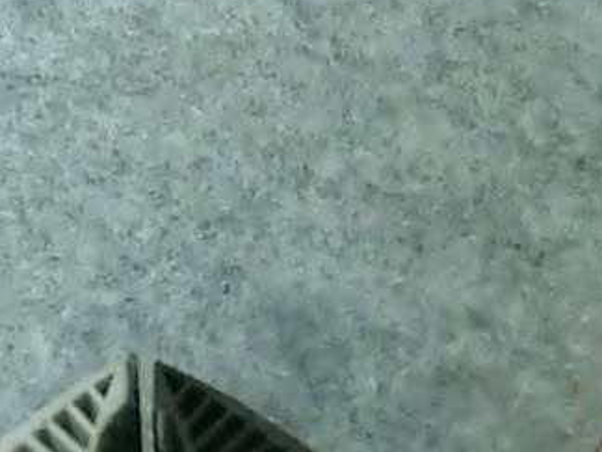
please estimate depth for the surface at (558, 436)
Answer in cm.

19.6 cm

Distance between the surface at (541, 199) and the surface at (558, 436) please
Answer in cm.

5.6 cm

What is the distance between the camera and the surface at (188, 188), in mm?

190 mm

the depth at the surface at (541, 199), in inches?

8.2 in

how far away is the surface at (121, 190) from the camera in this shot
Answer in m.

0.187 m

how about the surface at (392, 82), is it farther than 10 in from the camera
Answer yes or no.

no

